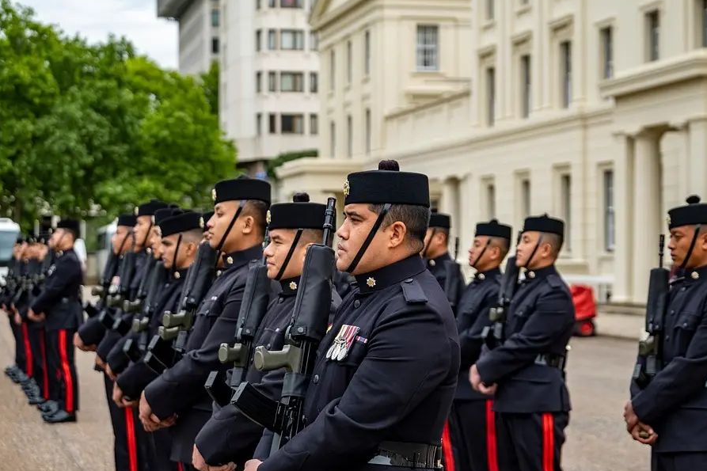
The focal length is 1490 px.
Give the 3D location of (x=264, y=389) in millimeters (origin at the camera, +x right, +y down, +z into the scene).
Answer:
(-381, 658, 6368)

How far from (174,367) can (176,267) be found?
1627mm

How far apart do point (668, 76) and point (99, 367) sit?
24.8 metres

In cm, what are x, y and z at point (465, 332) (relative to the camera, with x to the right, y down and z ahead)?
(82, 71, 1098)

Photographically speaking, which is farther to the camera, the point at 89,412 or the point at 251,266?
the point at 89,412

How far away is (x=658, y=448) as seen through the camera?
820 cm

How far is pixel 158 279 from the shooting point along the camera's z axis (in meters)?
9.88

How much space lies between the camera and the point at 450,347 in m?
5.32

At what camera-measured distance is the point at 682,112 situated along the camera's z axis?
113ft

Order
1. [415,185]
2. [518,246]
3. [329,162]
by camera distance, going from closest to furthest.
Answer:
1. [415,185]
2. [518,246]
3. [329,162]

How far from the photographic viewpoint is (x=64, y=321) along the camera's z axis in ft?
53.5

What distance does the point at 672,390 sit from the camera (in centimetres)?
802

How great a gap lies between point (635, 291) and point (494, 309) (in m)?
28.2

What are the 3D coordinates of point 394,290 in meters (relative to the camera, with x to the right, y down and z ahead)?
(0.15, 0.20, 5.43)

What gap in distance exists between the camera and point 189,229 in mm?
9578

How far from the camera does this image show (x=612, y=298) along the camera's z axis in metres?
38.4

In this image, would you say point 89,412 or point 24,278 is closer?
point 89,412

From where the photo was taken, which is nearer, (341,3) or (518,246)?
(518,246)

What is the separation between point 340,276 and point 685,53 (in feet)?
82.1

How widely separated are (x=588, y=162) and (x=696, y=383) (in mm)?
35855

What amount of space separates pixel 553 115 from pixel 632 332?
1634 cm

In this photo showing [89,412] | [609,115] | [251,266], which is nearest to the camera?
[251,266]

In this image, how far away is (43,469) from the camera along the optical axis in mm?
12635
